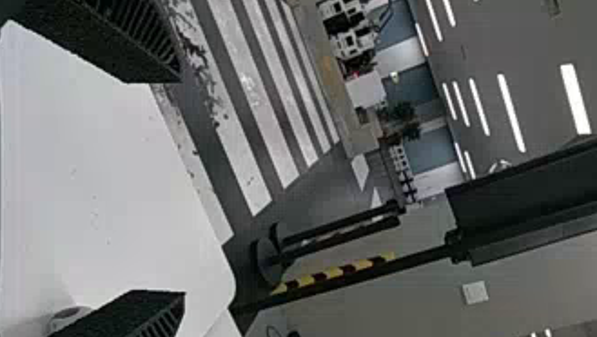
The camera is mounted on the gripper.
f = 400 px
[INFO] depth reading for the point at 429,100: 14.9 meters.
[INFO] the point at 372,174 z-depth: 9.1 meters.
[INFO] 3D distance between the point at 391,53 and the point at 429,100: 2.3 meters.
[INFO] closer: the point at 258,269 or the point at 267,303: The point at 267,303.
